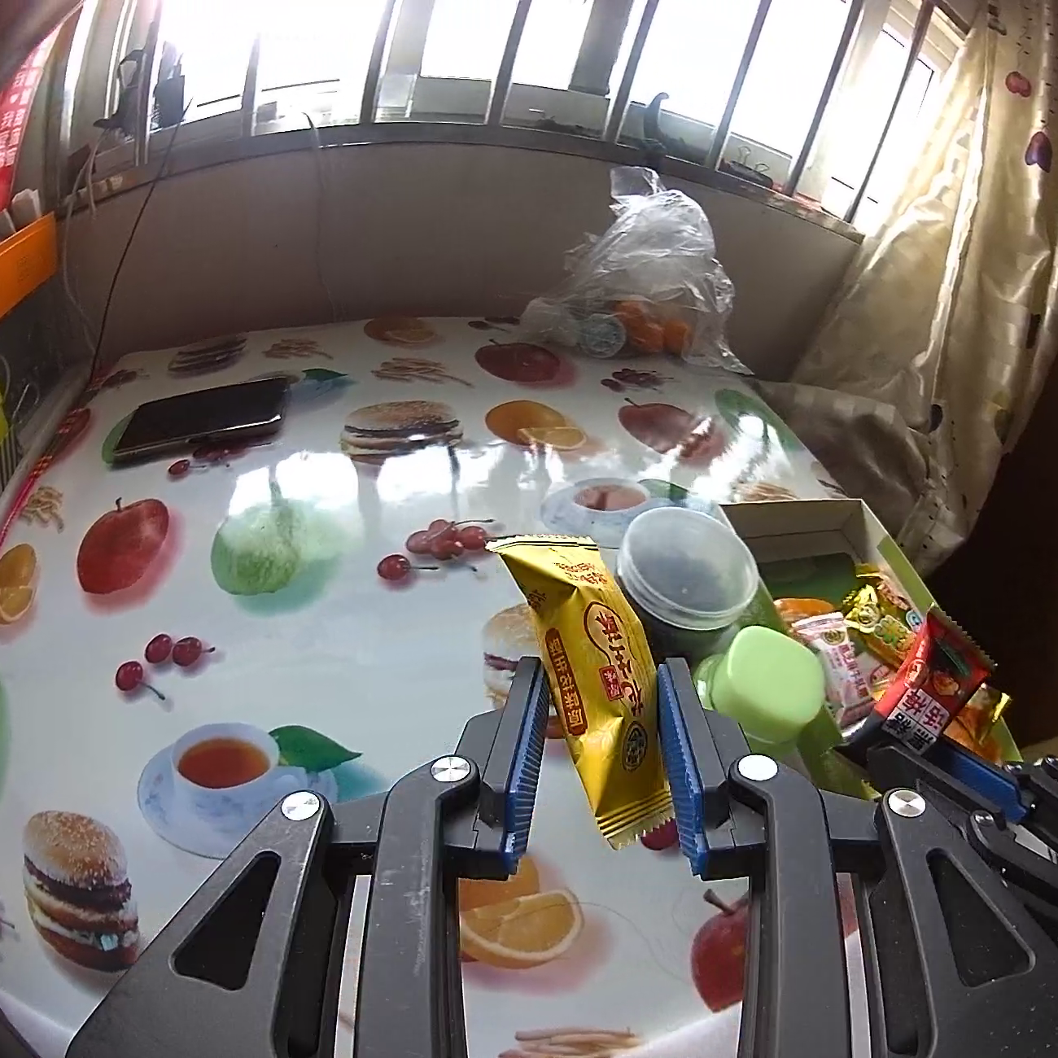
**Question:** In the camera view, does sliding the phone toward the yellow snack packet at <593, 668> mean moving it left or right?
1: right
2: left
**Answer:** 1

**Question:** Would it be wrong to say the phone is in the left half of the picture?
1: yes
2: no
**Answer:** 2

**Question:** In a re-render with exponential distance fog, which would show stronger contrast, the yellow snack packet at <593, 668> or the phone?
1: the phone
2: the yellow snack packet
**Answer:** 2

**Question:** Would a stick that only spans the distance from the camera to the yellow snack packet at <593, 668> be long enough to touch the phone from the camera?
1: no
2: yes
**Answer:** 1

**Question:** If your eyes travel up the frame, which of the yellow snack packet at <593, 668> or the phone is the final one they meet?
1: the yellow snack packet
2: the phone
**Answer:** 2

